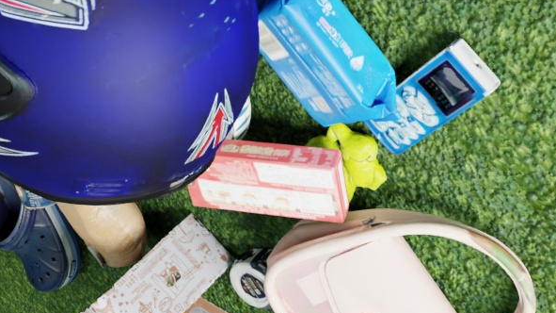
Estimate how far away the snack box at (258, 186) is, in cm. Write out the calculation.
Edge pixels: (189, 184), (348, 204)
Actual size ~ 15.0 cm
Size in the image = sqrt((348 - 189)**2 + (204 - 184)**2) = 160 px
Focal length ~ 860 px
Distance = focal length * actual size / size in the image = 860 * 15.0 / 160 = 80.6 cm
